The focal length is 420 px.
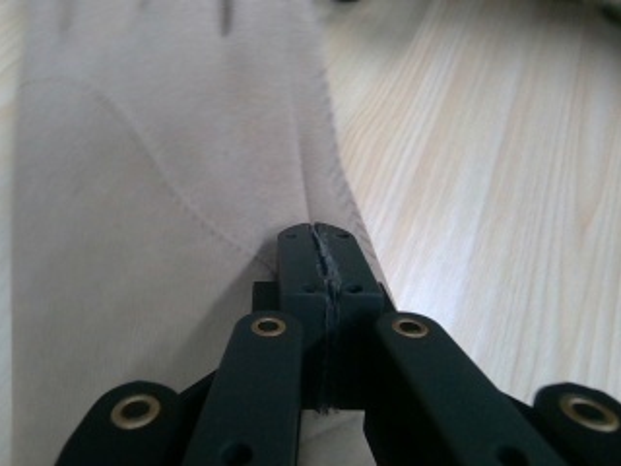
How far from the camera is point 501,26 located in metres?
0.208

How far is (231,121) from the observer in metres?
0.128

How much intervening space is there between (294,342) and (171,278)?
0.124ft

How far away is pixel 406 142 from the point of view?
6.30 inches

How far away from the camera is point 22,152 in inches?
4.43

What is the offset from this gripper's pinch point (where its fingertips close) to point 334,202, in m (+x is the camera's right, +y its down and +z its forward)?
(0.007, -0.016, 0.011)

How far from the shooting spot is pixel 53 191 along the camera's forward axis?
0.302 ft

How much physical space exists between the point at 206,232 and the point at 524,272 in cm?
11.1

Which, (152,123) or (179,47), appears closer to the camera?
(152,123)

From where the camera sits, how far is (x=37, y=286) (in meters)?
0.086

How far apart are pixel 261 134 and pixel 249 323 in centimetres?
7.2

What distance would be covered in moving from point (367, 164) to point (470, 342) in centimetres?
6.7

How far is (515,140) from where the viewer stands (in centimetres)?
17.7

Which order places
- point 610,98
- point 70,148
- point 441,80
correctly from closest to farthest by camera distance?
point 70,148
point 441,80
point 610,98

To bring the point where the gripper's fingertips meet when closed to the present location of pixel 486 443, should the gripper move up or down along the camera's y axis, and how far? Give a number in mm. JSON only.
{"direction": "down", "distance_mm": 17}

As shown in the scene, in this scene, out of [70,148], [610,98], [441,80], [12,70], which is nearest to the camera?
[70,148]

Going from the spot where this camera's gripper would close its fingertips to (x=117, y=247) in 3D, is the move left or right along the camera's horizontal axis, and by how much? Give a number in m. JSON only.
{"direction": "left", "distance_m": 0.043}

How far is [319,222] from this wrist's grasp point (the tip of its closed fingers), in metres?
0.012

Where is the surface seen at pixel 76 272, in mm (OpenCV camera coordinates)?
(-50, 9, 86)

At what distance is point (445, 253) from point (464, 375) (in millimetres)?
85

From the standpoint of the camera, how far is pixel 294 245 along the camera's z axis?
9.7cm

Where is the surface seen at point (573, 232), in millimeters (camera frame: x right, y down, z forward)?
(98, 0, 165)

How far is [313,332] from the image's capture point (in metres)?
0.081

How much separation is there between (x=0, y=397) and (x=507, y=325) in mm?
143

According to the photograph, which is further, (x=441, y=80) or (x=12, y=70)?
(x=441, y=80)

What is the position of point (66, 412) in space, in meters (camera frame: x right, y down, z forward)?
(-0.046, 0.034, 0.076)

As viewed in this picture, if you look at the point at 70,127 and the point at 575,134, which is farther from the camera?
the point at 575,134
